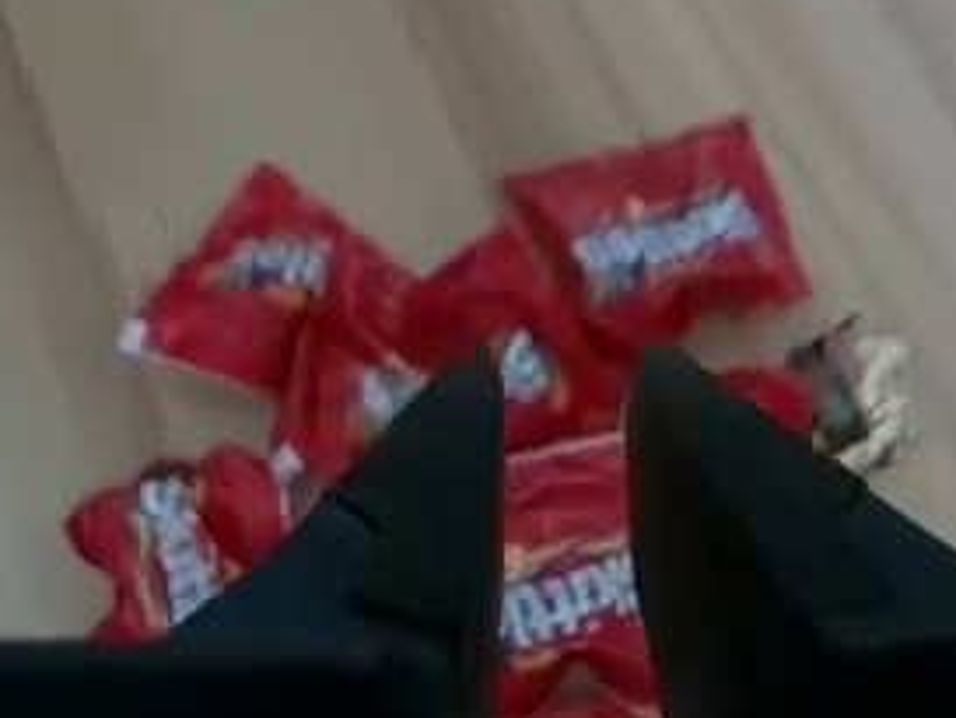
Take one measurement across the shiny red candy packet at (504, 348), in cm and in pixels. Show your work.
Physical span ≈ 5.4 cm
Edge pixels: (449, 261), (564, 441)
Span in the image = √((564 - 449)² + (441 - 261)²) = 214 px
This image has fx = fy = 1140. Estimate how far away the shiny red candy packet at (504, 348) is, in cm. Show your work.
Depth = focal length · physical span / span in the image = 1140 · 5.4 / 214 = 28.8 cm
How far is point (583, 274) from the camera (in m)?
0.309
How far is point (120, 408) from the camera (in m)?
0.310
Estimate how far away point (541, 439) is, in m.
0.287
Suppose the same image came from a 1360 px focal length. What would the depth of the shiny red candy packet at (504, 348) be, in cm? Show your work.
Depth = focal length · physical span / span in the image = 1360 · 5.4 / 214 = 34.3 cm
